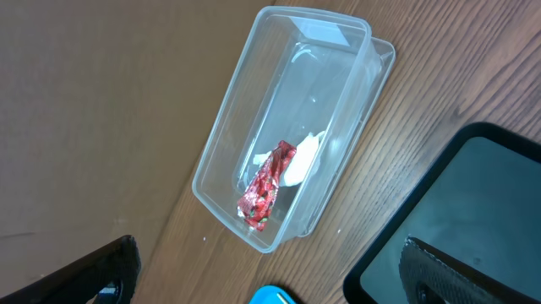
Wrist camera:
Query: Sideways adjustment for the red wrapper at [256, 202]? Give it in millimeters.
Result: 19 to the left
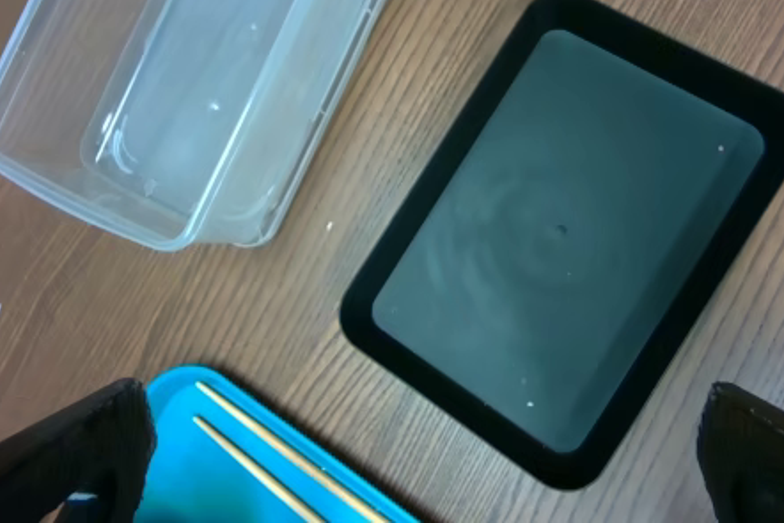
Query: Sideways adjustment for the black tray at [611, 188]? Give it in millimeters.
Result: 124 to the right
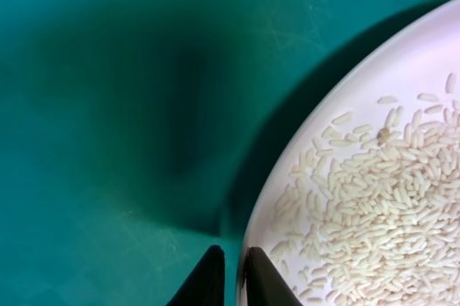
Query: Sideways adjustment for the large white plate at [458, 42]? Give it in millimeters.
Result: 70 to the right
